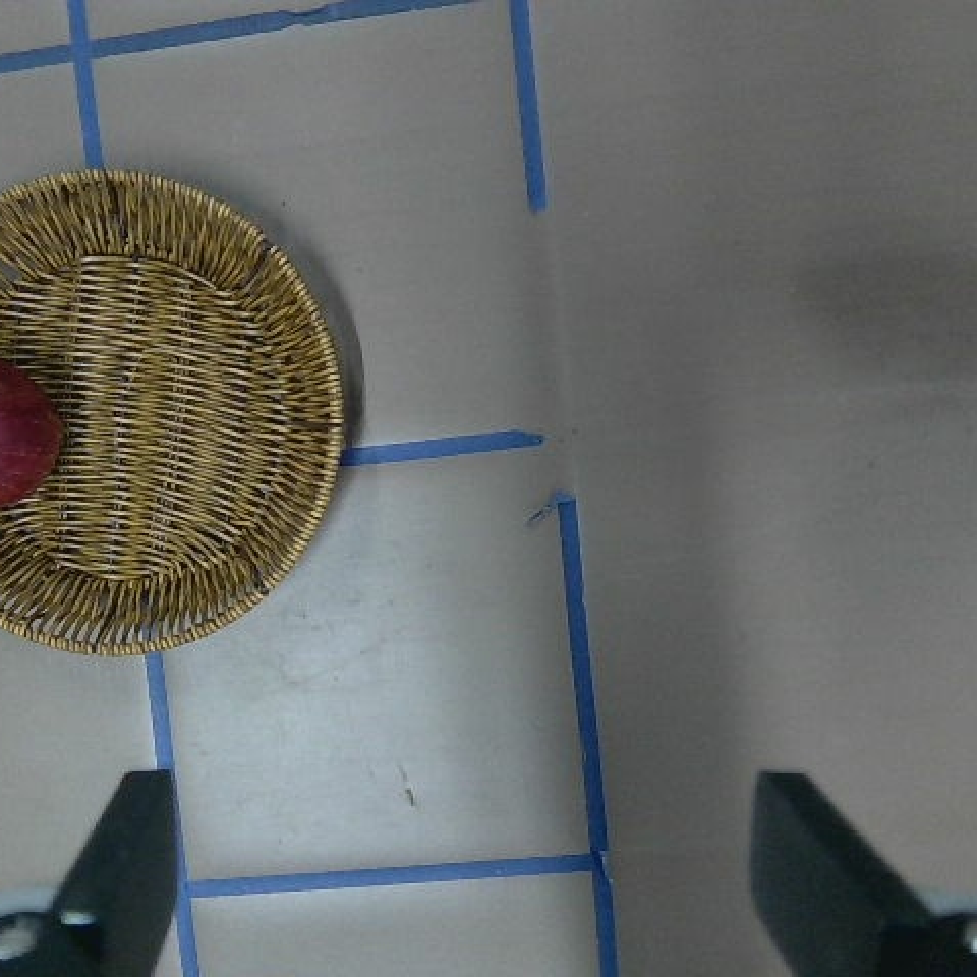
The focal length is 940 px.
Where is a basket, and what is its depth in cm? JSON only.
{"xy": [171, 334], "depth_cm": 51.8}
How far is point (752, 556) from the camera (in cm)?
50.7
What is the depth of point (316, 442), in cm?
49.5
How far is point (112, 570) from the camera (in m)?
0.527
